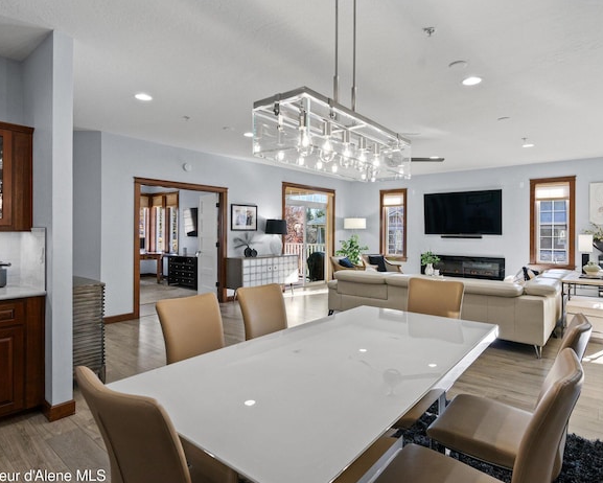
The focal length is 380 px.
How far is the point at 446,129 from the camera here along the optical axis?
15.9ft

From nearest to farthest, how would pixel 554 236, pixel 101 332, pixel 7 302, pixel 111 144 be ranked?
pixel 7 302, pixel 101 332, pixel 111 144, pixel 554 236

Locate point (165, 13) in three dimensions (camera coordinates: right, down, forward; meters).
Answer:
(-0.84, -1.42, 2.36)

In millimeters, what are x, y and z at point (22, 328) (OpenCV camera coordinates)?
(-1934, 603, 2717)

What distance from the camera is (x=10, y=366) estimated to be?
2.69 meters

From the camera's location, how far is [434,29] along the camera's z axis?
8.02 ft

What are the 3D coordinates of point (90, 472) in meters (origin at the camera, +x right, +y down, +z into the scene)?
(-1.16, 1.27, 2.17)

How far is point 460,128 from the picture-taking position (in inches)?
189

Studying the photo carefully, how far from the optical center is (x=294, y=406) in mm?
1289

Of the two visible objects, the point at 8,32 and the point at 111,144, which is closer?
the point at 8,32

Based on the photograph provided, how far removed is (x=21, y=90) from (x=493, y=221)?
25.9 feet

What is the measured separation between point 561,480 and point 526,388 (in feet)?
4.10

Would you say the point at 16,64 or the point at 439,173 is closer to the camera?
the point at 16,64

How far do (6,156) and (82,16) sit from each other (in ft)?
3.96

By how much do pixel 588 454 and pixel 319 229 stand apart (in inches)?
292

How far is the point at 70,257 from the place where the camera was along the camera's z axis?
9.10ft

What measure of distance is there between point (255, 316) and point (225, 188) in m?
4.68

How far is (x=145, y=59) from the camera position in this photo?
3008mm

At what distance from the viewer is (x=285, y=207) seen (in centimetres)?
832

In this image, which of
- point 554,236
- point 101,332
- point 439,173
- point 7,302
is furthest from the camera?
point 439,173

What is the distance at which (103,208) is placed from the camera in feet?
17.6

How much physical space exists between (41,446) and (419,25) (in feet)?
11.6
